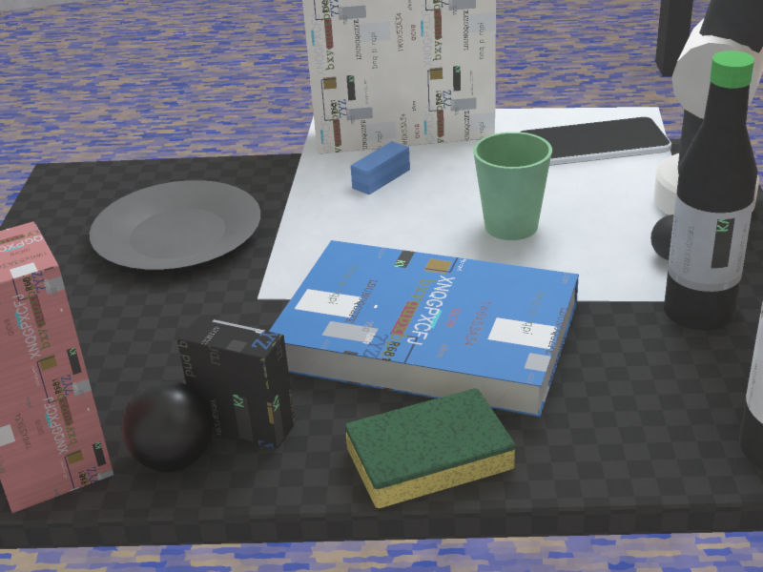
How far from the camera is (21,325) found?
72.5cm

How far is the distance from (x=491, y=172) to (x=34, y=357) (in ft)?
1.50

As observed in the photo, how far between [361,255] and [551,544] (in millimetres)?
924

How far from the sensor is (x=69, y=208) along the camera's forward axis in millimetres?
1160

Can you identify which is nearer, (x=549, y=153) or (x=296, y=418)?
(x=296, y=418)

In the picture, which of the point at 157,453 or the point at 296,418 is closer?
the point at 157,453

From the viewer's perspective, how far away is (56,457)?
31.11 inches

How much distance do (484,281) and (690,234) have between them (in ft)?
0.58

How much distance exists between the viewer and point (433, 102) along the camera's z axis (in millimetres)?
1206

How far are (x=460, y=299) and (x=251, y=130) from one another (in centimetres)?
219.5

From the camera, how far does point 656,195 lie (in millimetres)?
1089

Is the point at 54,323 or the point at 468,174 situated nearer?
the point at 54,323

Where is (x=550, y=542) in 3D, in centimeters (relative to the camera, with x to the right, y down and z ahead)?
(27.0, 41.0, 175.9)

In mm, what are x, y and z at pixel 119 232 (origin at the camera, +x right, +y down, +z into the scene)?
(-261, -54, 1098)

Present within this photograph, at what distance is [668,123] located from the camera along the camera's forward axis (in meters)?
2.94

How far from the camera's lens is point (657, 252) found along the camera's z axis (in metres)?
1.01

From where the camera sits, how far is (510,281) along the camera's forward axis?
0.95m

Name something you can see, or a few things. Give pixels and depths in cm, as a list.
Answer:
- cup [512, 186]: 101.8 cm
- bottle [713, 204]: 86.1 cm
